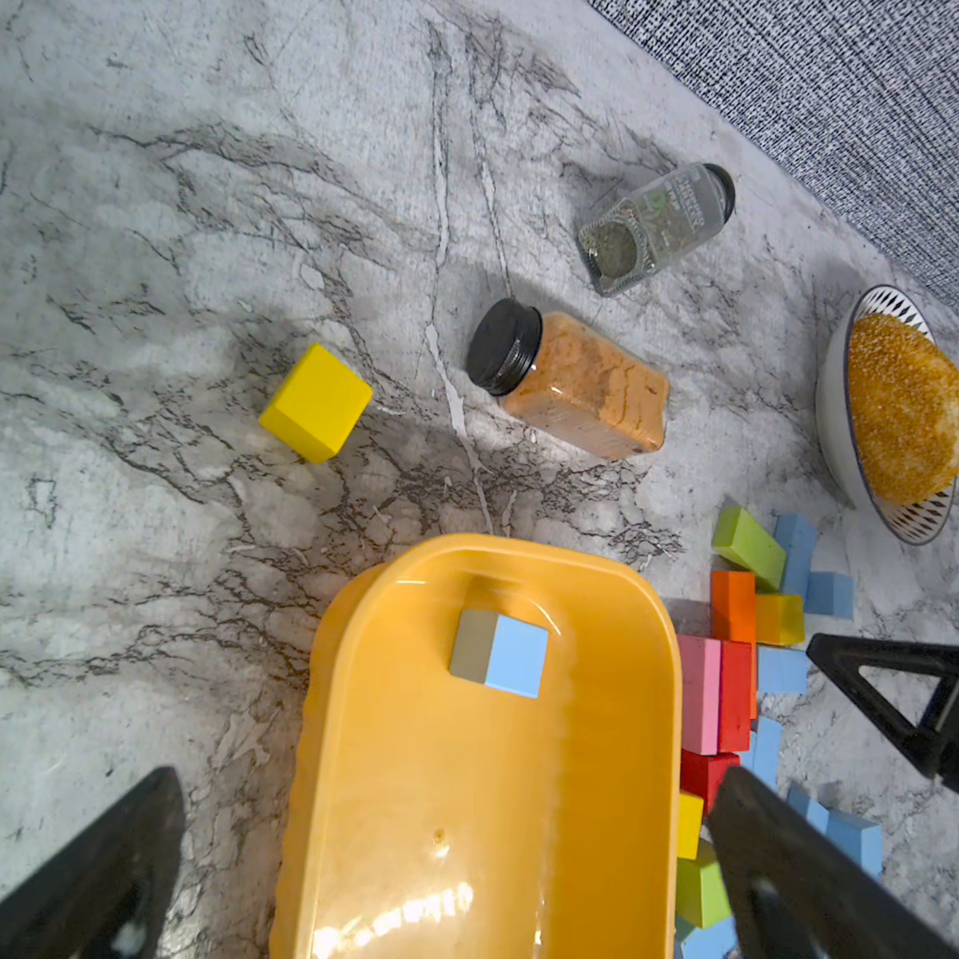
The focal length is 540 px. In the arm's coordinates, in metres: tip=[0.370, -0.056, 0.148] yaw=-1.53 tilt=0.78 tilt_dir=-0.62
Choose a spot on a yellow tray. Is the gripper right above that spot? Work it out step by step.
Yellow tray: pixel (483, 830)
Going straight down, the gripper lands at: (259, 665)
Error right in the picture ≈ 0.103 m
Error up in the picture ≈ -0.078 m
Picture right, in the arm's axes = (cos(yaw), sin(yaw)) = (cos(-1.53), sin(-1.53)) = (0.041, -0.999)
Picture up, in the arm's axes = (-sin(yaw), cos(yaw)) = (0.999, 0.041)
Move = error right × picture right + error up × picture up = 0.103 × (0.041, -0.999) + (-0.078) × (0.999, 0.041) = (-0.074, -0.106) m
Target = tip + move = (0.370, -0.056) + (-0.074, -0.106) = (0.296, -0.162) m
Distance to move = √((-0.074)² + (-0.106)²) = 0.129 m
Lined up (within 0.02 m)? 0.129 ≥ 0.02, so no
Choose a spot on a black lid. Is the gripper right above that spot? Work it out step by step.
Black lid: pixel (504, 344)
Going straight down, the gripper lands at: (259, 665)
Error right in the picture ≈ 0.093 m
Error up in the picture ≈ 0.127 m
Picture right, in the arm's axes = (cos(yaw), sin(yaw)) = (cos(-1.53), sin(-1.53)) = (0.041, -0.999)
Picture up, in the arm's axes = (-sin(yaw), cos(yaw)) = (0.999, 0.041)
Move = error right × picture right + error up × picture up = 0.093 × (0.041, -0.999) + 0.127 × (0.999, 0.041) = (0.131, -0.088) m
Target = tip + move = (0.370, -0.056) + (0.131, -0.088) = (0.501, -0.144) m
Distance to move = √(0.131² + (-0.088)²) = 0.158 m
Lined up (within 0.02 m)? 0.158 ≥ 0.02, so no
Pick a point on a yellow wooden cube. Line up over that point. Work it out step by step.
Yellow wooden cube: pixel (781, 610)
Going straight down, the gripper lands at: (259, 665)
Error right in the picture ≈ 0.318 m
Error up in the picture ≈ 0.006 m
Picture right, in the arm's axes = (cos(yaw), sin(yaw)) = (cos(-1.53), sin(-1.53)) = (0.041, -0.999)
Picture up, in the arm's axes = (-sin(yaw), cos(yaw)) = (0.999, 0.041)
Move = error right × picture right + error up × picture up = 0.318 × (0.041, -0.999) + 0.006 × (0.999, 0.041) = (0.019, -0.317) m
Target = tip + move = (0.370, -0.056) + (0.019, -0.317) = (0.389, -0.373) m
Distance to move = √(0.019² + (-0.317)²) = 0.318 m
Lined up before the move (within 0.02 m)? 0.318 ≥ 0.02, so no
